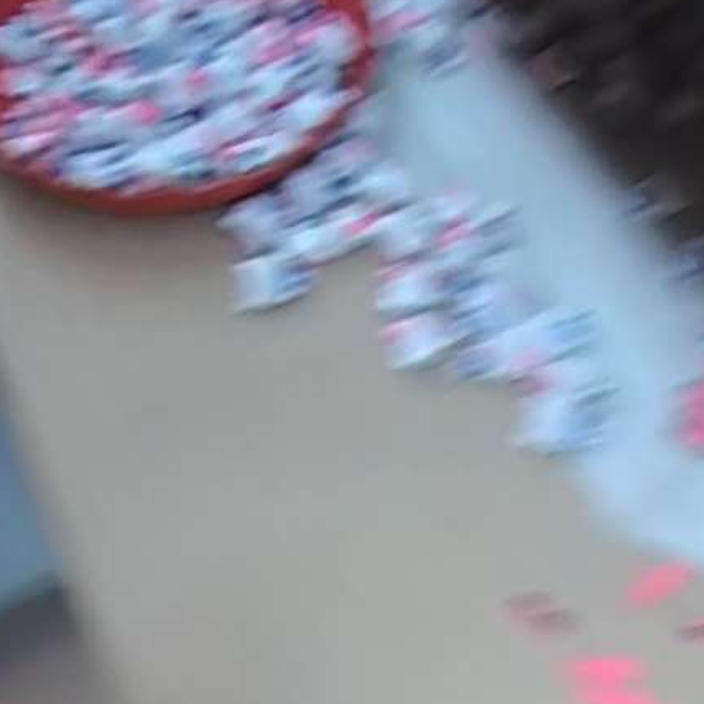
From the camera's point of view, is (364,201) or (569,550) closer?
(569,550)

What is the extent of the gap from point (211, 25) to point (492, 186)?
177 millimetres

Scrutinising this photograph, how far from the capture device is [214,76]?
524mm

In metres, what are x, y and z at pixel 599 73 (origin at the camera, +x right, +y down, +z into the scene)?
(0.140, -0.158, 0.574)

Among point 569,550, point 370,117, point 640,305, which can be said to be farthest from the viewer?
point 370,117

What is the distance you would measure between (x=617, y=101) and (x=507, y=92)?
0.061m

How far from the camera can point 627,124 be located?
0.557 metres

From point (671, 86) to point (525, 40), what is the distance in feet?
0.282

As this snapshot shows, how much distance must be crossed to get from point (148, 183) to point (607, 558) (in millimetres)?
282

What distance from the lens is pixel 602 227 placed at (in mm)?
514

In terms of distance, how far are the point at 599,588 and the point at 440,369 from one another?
0.421 feet

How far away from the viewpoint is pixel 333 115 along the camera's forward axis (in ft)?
1.799

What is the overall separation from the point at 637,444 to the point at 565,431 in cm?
3.4

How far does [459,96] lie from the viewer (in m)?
0.570

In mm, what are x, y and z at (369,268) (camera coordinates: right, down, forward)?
(9, -43, 525)

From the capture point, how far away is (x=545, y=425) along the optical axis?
1.559 feet

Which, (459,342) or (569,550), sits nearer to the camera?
(569,550)

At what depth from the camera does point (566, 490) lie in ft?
1.522

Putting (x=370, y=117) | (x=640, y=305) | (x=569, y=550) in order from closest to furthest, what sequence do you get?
(x=569, y=550), (x=640, y=305), (x=370, y=117)

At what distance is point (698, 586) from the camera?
0.441 m

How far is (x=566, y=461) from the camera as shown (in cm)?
47.1

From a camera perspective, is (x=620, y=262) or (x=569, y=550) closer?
(x=569, y=550)

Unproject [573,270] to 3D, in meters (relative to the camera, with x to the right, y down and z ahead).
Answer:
(0.110, -0.041, 0.503)
